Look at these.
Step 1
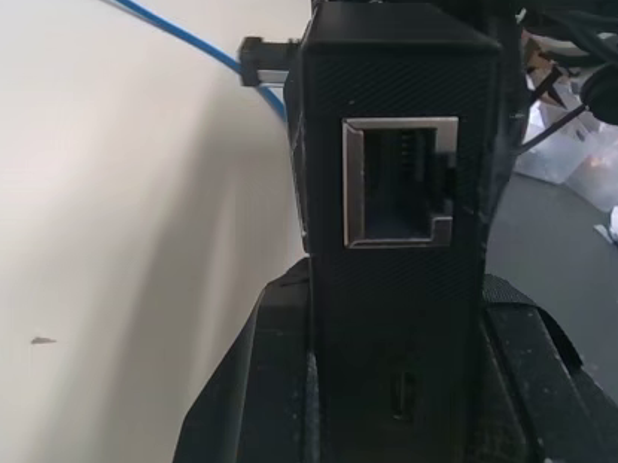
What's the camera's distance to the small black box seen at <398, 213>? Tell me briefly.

Somewhere near 0.070 metres.

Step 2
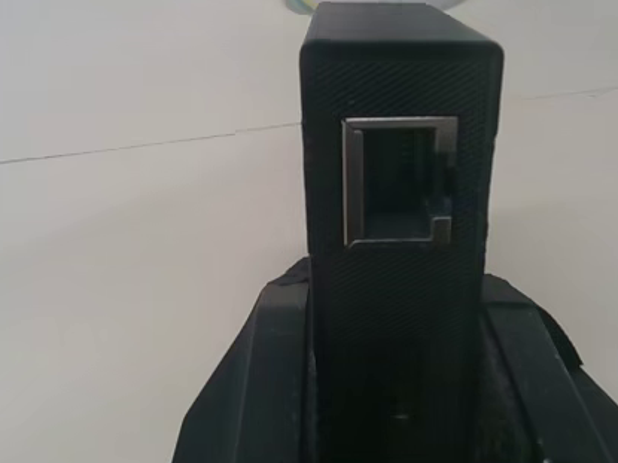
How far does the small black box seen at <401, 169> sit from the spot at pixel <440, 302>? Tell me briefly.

About 0.018 metres.

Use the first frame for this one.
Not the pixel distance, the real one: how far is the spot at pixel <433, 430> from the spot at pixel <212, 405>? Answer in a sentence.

The distance is about 0.030 metres.

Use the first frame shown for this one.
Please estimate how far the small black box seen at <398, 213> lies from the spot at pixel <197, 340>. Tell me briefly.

Somewhere around 0.140 metres.

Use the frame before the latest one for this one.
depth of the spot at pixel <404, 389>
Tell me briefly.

0.075 metres, roughly.

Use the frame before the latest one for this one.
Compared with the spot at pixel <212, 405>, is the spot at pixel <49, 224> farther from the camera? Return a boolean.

True

